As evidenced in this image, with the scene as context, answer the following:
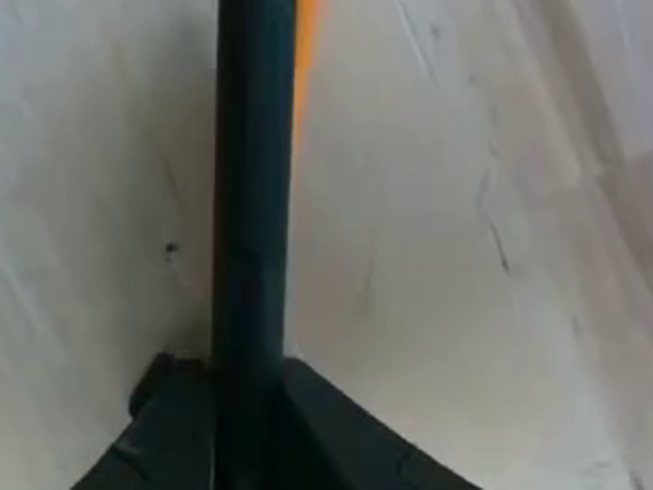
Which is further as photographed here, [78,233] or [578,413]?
[578,413]

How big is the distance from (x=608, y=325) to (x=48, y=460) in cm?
8.5

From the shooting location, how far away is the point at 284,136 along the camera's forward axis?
8.2 cm

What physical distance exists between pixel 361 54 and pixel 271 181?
0.024m

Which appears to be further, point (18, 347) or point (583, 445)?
point (583, 445)

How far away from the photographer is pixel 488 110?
102 millimetres

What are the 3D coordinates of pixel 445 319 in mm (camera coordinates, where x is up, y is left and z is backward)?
(-11, -17, -106)

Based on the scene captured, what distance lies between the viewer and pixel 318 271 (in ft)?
0.328

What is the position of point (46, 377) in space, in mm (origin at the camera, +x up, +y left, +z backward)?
(-19, 40, -94)

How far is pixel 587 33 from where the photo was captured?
104 millimetres

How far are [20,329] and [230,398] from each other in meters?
0.032

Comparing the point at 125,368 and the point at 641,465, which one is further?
the point at 641,465

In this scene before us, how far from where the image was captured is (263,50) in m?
0.080

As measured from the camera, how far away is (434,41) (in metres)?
0.099

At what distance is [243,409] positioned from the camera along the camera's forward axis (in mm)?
85

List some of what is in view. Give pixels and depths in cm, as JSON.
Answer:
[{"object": "slim dark pen", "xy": [250, 179], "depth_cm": 8.1}]

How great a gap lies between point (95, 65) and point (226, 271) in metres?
0.033

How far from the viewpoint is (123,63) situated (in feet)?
0.294
